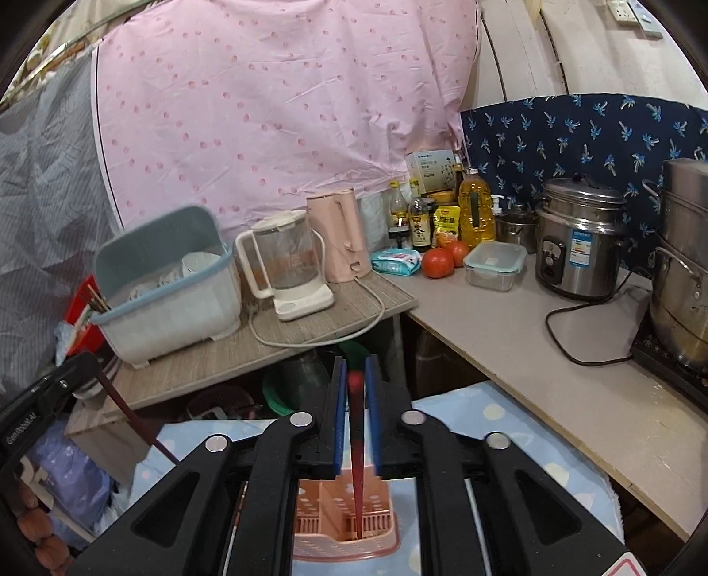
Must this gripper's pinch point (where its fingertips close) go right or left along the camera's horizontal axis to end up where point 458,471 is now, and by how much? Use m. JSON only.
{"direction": "right", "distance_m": 0.023}

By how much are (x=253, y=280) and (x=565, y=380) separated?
0.68 meters

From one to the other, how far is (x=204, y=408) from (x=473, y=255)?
914mm

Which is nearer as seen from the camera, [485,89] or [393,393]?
[393,393]

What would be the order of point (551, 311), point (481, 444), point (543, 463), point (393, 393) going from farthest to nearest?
point (551, 311) > point (543, 463) > point (393, 393) > point (481, 444)

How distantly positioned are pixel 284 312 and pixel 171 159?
56.3 cm

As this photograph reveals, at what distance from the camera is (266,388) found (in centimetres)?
74.9

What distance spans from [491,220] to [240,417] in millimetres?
960

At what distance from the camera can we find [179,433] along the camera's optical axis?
41.5 cm

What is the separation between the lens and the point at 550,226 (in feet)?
1.59

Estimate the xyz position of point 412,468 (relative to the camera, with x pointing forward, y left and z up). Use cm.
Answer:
(6.2, -1.5, -4.5)

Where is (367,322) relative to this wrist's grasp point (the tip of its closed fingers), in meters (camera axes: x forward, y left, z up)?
(0.442, -0.022, -0.015)

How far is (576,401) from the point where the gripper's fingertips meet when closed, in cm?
39.0

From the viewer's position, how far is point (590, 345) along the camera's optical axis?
37.2 centimetres

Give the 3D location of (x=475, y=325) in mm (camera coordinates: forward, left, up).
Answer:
(519, -242, -56)

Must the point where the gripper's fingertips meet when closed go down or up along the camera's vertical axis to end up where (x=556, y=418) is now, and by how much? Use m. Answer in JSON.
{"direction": "down", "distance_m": 0.135}

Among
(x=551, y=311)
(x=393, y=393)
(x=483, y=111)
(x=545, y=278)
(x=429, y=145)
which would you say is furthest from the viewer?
(x=429, y=145)

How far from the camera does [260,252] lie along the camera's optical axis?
0.61 metres

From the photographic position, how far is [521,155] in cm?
73.9

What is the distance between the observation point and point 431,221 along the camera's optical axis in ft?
2.88

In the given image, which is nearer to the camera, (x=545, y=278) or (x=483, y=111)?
(x=545, y=278)

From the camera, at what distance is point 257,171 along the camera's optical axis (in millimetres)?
708

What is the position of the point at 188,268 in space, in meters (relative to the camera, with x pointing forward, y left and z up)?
(0.592, 0.418, 0.073)

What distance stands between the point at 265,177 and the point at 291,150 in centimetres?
11.4

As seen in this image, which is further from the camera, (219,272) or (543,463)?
(219,272)

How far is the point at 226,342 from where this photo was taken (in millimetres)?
579

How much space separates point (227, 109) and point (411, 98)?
0.63 m
